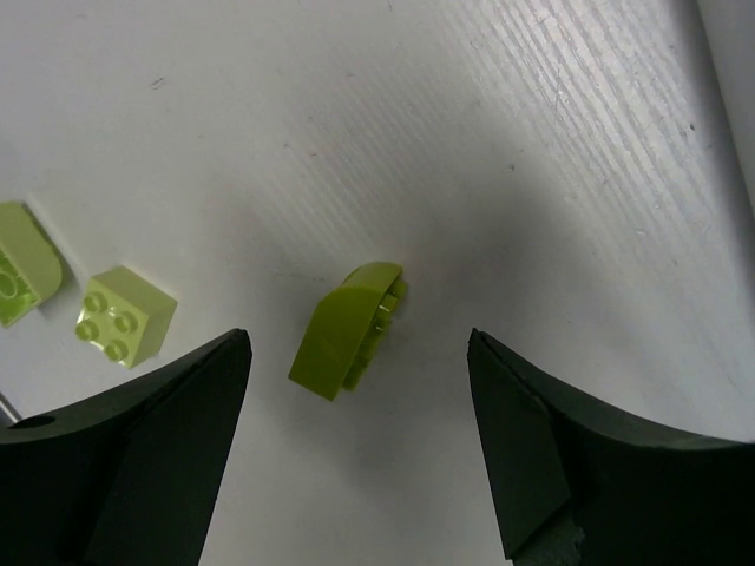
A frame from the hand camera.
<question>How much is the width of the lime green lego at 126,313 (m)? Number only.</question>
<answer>0.038</answer>
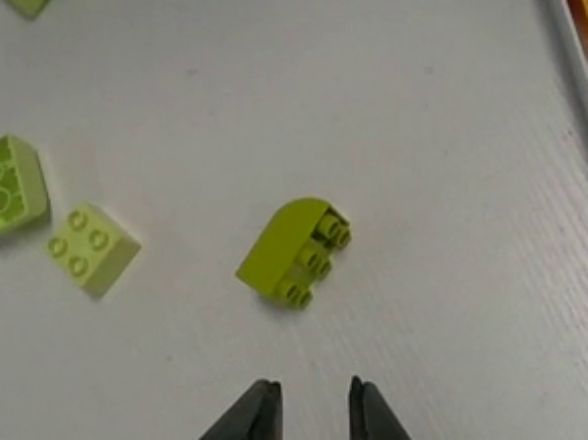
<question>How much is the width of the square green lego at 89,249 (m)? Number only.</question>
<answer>0.036</answer>
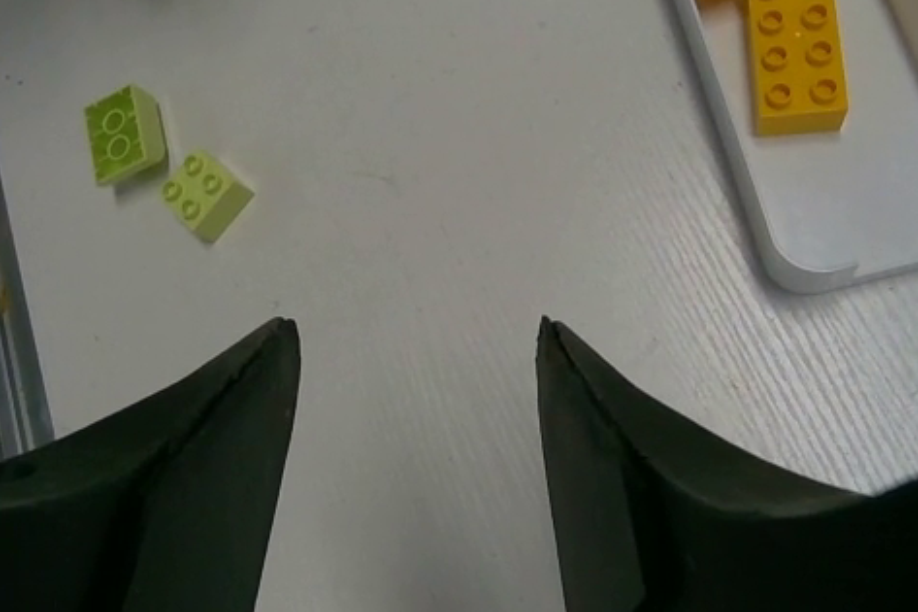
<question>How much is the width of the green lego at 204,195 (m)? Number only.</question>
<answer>0.035</answer>
